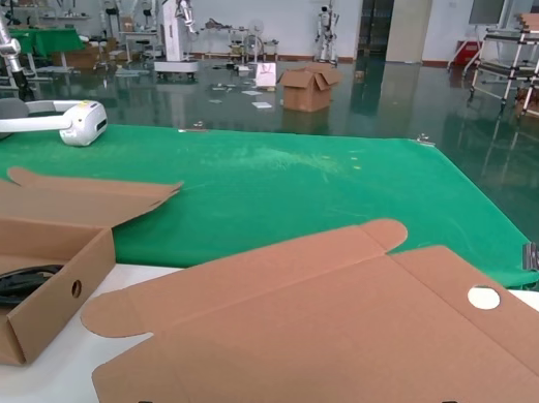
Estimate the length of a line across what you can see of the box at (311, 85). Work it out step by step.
Physical span ≈ 37.2 cm
Endpoints: (311, 64), (311, 111)
Apparent span = 111 - 64 = 47 px
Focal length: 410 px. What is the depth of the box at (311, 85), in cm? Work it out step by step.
Depth = focal length · physical span / apparent span = 410 · 37.2 / 47 = 324.5 cm
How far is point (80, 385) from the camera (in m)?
0.33
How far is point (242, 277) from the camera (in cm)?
37.6
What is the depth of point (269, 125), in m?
3.30
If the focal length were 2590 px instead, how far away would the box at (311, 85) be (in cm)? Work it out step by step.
Depth = focal length · physical span / apparent span = 2590 · 37.2 / 47 = 2050.0 cm
